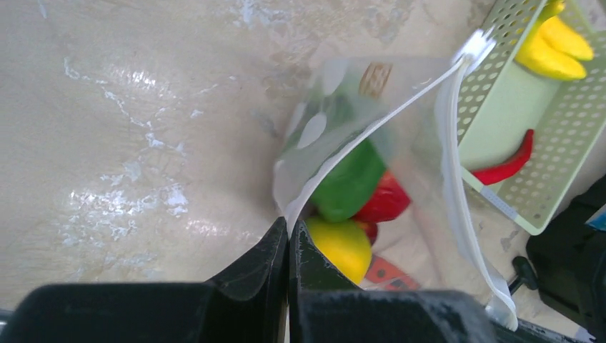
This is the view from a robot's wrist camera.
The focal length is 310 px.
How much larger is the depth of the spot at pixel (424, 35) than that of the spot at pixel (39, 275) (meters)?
~0.094 m
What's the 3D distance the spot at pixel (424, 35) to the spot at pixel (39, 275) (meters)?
~0.494 m
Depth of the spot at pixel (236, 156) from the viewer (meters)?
~0.334 m
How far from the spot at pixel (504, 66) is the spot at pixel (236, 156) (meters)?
~0.309 m
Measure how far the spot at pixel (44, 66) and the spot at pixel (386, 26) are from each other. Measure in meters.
~0.345 m
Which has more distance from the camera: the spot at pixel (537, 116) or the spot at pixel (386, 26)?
The spot at pixel (537, 116)
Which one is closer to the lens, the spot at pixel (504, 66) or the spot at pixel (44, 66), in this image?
The spot at pixel (44, 66)
